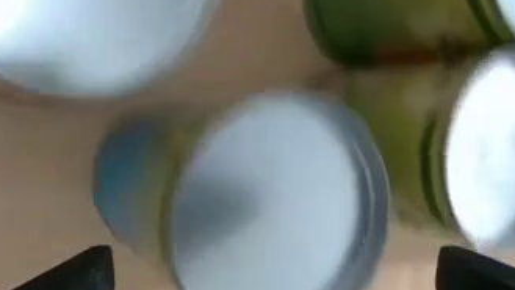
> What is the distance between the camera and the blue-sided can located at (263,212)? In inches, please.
5.6 inches
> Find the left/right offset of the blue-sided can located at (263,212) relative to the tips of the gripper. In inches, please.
0.1 inches to the left
